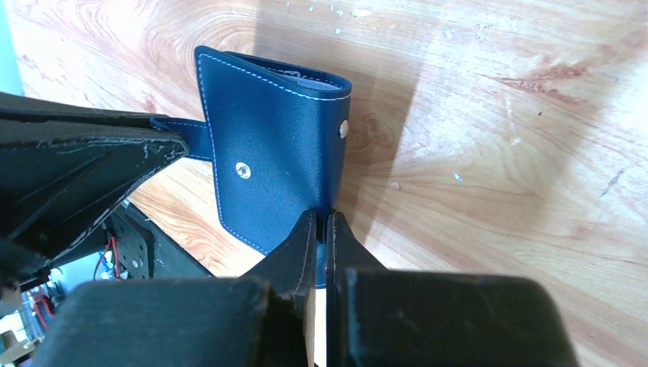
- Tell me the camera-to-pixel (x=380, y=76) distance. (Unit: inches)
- about 5.5 inches
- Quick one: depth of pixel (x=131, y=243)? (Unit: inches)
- about 13.2 inches
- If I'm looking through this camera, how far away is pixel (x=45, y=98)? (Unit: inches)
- about 16.4 inches
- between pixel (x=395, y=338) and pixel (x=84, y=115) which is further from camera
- pixel (x=84, y=115)
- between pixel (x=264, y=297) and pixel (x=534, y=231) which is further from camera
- pixel (x=534, y=231)
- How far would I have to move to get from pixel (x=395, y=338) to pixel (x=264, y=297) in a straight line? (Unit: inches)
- about 0.6 inches
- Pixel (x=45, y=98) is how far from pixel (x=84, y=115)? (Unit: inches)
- about 15.0 inches
